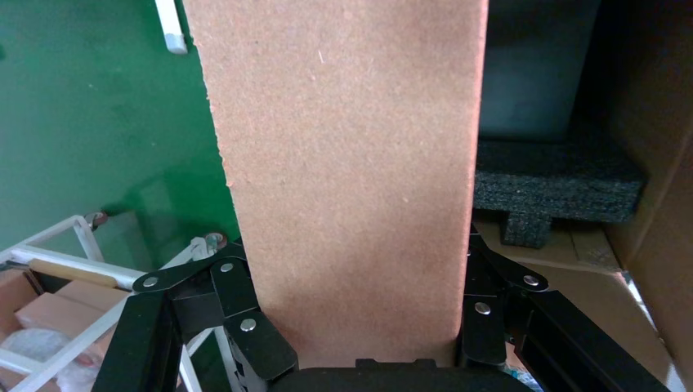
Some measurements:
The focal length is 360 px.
Depth of the spot at pixel [533, 16] minus depth of the spot at pixel [342, 210]? Roughly is fine. Answer: 24 cm.
Depth reading at the black foam padding @ [556, 180]? Roughly is fine. Answer: 30 cm.
How far from the black foam padding @ [556, 180] is the spot at pixel [498, 37]? Roughly is fine. Answer: 15 cm.
Seen from the camera, which is farther off, the spot at pixel [400, 294] or the spot at pixel [498, 37]? Answer: The spot at pixel [498, 37].
How far from the camera would you say the spot at pixel [104, 226] is? Roughly is fine. Answer: 126 cm.
Length of the straight line joining the spot at pixel [342, 210] and the spot at pixel [533, 16]? Roughly is fine. Answer: 35 cm.
